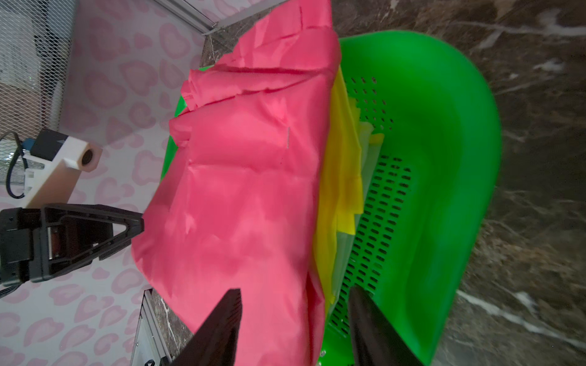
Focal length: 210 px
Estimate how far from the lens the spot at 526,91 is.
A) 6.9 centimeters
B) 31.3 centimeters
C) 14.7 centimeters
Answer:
C) 14.7 centimeters
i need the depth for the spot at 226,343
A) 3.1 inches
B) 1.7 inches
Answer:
A) 3.1 inches
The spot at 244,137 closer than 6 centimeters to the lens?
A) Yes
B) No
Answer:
B) No
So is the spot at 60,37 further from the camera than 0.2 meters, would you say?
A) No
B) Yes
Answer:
B) Yes
